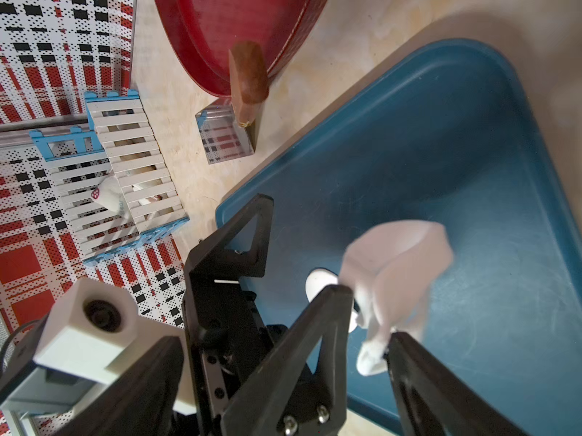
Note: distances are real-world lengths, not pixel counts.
the spot at (465,417) / the spot at (211,387) distance ... 0.122 m
the spot at (405,418) depth value ... 0.086 m
d(the spot at (192,106), the spot at (485,242)) ... 0.385 m
the spot at (506,285) distance to camera ... 0.142 m
